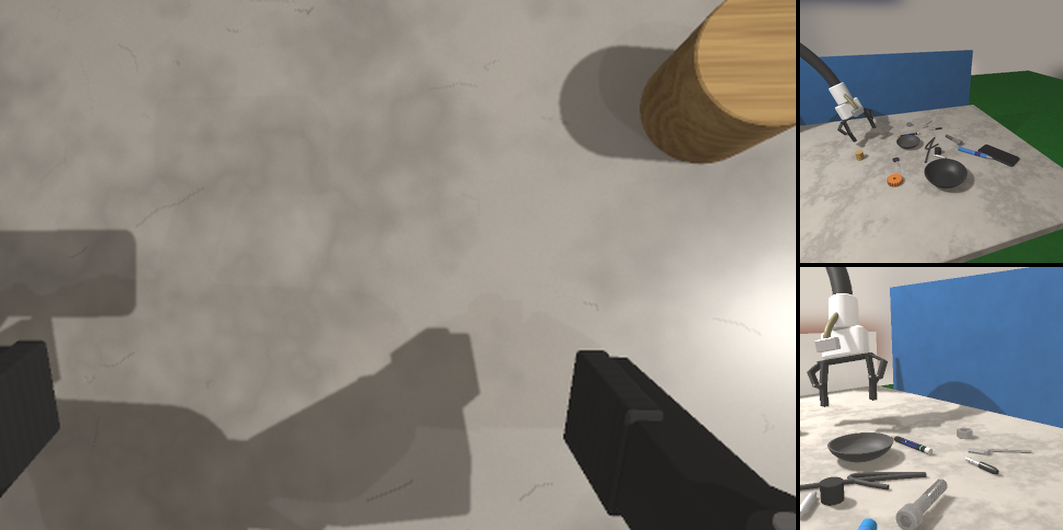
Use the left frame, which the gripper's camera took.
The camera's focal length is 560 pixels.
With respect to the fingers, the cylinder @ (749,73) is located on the right.
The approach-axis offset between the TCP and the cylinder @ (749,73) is 1 inch.
